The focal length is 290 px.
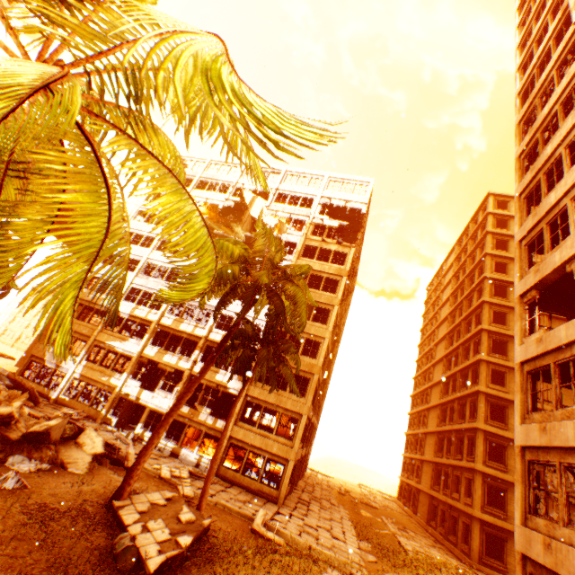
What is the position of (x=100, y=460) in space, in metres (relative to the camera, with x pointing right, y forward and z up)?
(-8.57, 13.15, -7.91)

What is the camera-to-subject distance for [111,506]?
9.92 m

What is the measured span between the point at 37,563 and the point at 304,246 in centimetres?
2492

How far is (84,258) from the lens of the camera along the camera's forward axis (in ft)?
11.0

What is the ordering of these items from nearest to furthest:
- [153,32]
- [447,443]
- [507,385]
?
1. [153,32]
2. [507,385]
3. [447,443]

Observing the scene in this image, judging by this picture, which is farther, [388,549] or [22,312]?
[22,312]

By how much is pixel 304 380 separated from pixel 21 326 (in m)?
75.2

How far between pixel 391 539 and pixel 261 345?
18.3 metres

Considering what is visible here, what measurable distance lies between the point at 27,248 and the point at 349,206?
2895 cm

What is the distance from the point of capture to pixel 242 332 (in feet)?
42.3

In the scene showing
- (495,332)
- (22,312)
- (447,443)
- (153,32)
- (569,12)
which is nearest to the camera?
(153,32)

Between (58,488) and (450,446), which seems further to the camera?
(450,446)

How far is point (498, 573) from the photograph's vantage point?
19.7 m

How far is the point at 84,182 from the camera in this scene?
322 centimetres

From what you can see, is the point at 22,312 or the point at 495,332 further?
the point at 22,312

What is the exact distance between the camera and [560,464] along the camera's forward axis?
8289 mm

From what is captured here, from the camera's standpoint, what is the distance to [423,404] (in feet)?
133

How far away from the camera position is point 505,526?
68.1 ft

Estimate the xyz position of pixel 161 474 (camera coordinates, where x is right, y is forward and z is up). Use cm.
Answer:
(-683, 1555, -1013)

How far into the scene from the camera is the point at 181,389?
2270cm

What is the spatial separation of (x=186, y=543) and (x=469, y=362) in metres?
28.7

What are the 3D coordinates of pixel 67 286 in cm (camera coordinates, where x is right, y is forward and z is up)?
(-232, 304, 1)

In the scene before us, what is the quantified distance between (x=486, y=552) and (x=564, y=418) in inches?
1127
